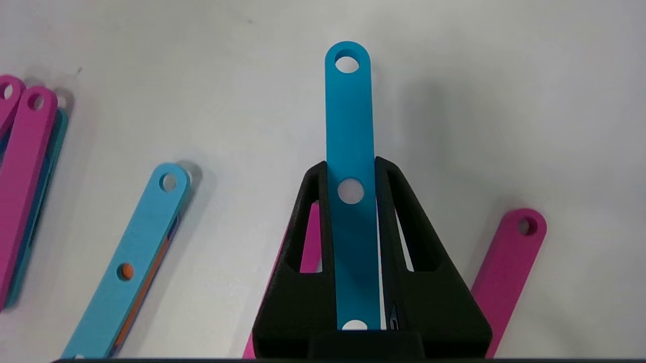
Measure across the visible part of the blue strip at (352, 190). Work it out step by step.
Physical size: about 10.9 cm
Edge pixels: (344, 41), (359, 319)
Size in the image = sqrt((359 - 344)^2 + (319 - 41)^2) = 278 px
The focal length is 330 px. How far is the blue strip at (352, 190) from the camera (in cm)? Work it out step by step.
Depth = focal length * physical size / size in the image = 330 * 10.9 / 278 = 12.9 cm
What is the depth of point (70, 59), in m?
0.192
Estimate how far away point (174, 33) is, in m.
0.187
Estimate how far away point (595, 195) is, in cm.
15.6
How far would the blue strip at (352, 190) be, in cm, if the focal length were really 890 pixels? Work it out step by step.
Depth = focal length * physical size / size in the image = 890 * 10.9 / 278 = 34.9 cm
